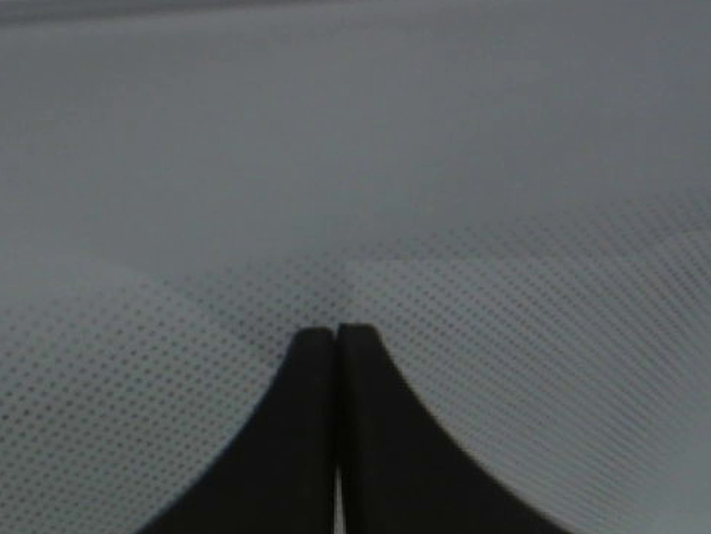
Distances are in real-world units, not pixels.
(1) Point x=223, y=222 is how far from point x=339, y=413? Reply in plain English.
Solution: approx 4.0cm
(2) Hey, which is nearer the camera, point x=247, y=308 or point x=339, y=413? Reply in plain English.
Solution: Point x=339, y=413 is in front.
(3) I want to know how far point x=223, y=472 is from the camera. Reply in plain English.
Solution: Maybe 7.8cm.
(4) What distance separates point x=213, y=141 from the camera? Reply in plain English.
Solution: It's roughly 11.8cm from the lens.
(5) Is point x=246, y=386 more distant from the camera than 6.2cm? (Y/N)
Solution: Y
